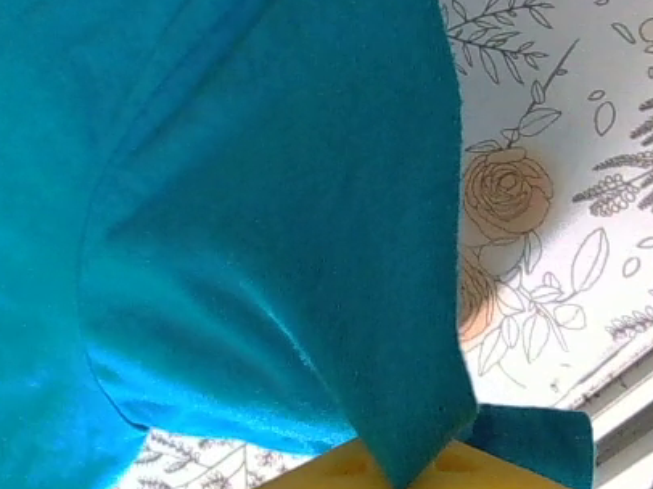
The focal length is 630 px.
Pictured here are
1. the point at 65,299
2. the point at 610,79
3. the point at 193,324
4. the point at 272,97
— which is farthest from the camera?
the point at 65,299

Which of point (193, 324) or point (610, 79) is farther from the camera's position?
point (193, 324)

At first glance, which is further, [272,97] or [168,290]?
[168,290]

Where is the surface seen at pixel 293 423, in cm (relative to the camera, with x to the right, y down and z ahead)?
(-0.9, 5.1, 18.4)

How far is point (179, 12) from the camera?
184 millimetres

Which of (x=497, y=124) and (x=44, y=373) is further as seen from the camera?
(x=44, y=373)

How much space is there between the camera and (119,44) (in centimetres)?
19.7

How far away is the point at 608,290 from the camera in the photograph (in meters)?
0.171

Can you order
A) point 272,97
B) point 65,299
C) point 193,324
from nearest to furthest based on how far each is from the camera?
point 272,97 → point 193,324 → point 65,299

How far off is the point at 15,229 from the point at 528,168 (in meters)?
0.183

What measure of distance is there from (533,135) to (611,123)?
2.0 centimetres

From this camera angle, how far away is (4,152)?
0.755ft

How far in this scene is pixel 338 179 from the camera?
0.531 ft

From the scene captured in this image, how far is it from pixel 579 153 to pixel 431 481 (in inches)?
4.42

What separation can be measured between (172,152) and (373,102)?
0.222 feet

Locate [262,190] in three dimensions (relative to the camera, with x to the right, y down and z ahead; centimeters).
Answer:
(-1.7, -1.5, 17.5)

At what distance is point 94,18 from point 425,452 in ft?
0.567

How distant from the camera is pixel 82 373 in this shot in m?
0.248

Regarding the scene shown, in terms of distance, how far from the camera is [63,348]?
0.248m

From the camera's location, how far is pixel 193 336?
7.77 inches

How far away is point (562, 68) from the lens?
154 millimetres

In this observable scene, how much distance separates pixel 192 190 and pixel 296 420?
2.89 inches

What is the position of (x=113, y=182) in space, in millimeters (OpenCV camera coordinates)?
(-68, -20, 208)
